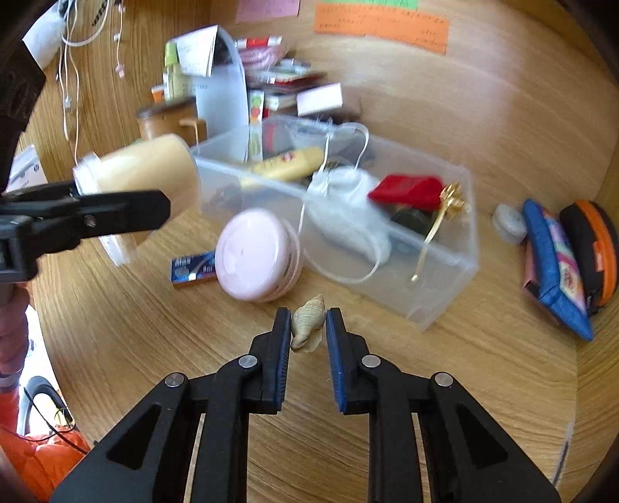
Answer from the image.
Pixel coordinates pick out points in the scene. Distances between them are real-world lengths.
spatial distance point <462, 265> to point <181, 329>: 19.1 centimetres
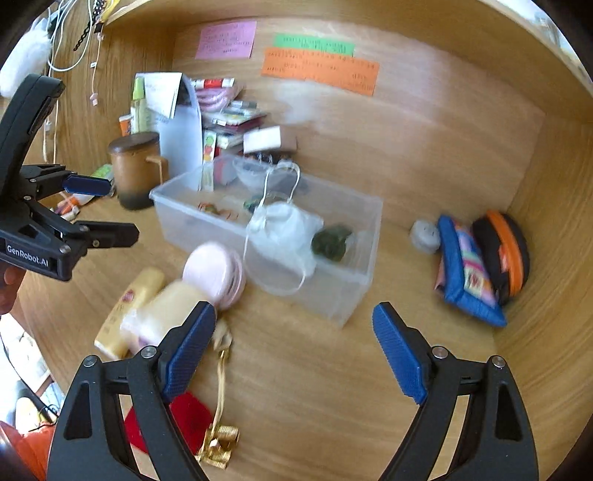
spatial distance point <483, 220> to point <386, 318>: 34.0 centimetres
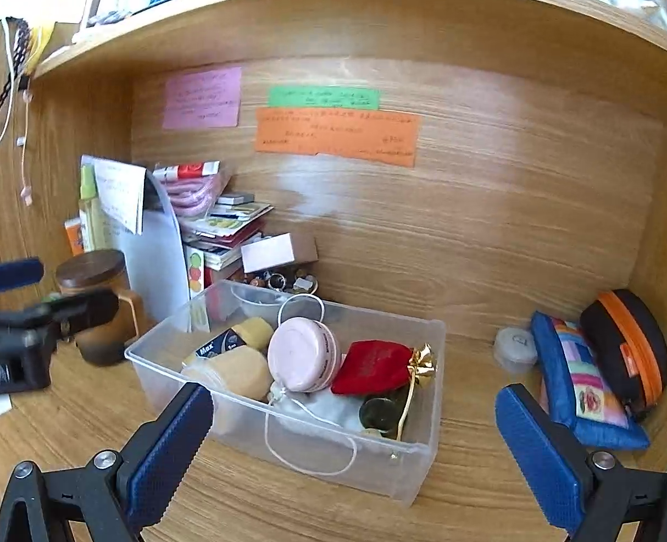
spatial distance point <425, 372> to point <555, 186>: 26.9 centimetres
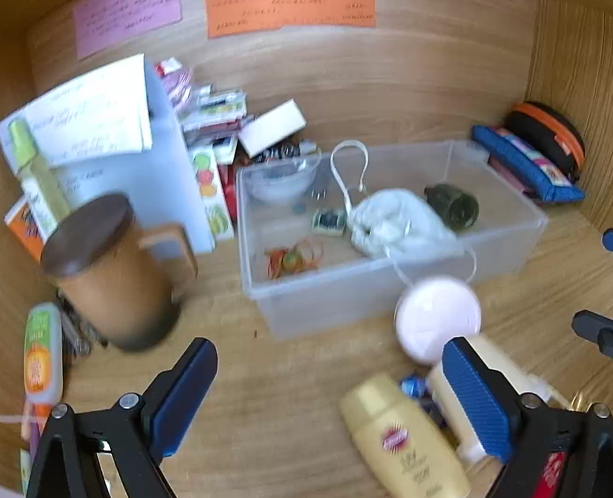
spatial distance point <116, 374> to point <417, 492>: 25.2 centimetres
